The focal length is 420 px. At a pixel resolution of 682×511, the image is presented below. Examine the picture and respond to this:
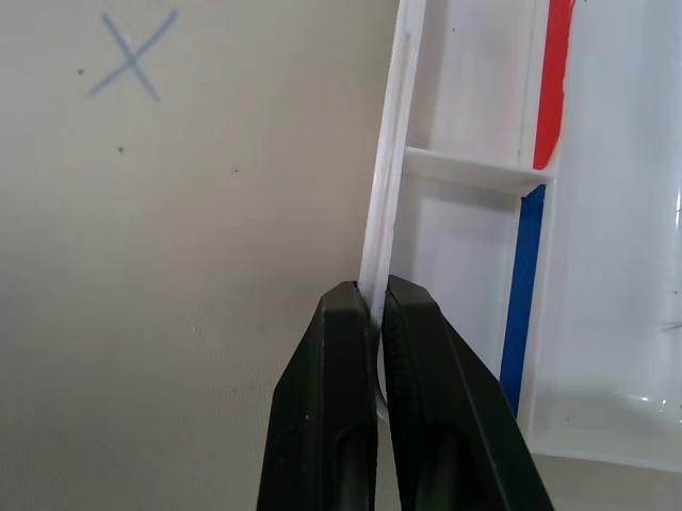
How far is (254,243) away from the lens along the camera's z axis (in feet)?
0.352

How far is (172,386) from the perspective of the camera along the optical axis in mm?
101

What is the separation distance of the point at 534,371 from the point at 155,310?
0.097m

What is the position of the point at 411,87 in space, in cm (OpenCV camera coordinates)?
(1.8, -3.8, 9.6)

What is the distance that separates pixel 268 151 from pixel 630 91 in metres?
0.103

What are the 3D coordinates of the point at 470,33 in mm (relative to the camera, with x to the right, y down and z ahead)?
(37, -61, 115)

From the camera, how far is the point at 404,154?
104 mm

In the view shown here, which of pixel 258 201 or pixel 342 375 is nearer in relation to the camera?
pixel 342 375

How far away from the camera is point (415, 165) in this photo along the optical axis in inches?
4.21

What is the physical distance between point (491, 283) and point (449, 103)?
1.94 inches

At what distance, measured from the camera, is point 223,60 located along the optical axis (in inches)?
4.52

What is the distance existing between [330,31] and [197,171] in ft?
0.177

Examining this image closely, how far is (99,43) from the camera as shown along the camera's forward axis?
0.375 ft

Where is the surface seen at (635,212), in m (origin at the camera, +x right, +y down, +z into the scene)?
(0.083, -0.012, 0.115)

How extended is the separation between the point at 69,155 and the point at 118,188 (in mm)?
16

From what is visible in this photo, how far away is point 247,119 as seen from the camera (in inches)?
4.42

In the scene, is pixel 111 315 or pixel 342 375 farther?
pixel 111 315

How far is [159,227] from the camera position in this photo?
0.107m

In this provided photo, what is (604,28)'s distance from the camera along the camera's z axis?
11.7cm

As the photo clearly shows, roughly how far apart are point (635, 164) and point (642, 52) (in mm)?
33
